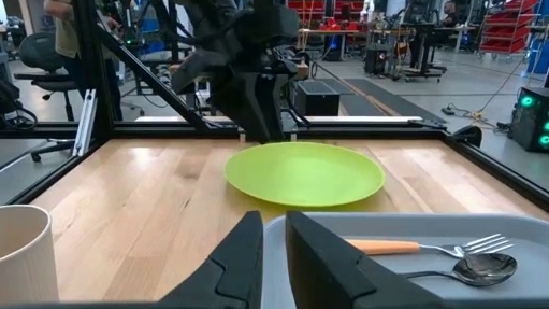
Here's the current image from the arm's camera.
The arm's lateral step to align the jaws with the orange-handled fork at pixel (493, 243) is 27.0cm to the right.
The axial distance from the jaws to the spoon at pixel (480, 270) is 18.1cm.
The gripper's remaining advance to be level with the orange-handled fork at pixel (493, 243) is 23.8cm.
The lateral move that lines the hand up with the spoon at pixel (480, 270) is 21.7cm to the right.
Relative to where the jaws point in the wrist view, the spoon at pixel (480, 270) is 15.6cm down.
To point right at the orange-handled fork at pixel (493, 243), the image-frame shift for the gripper is down.
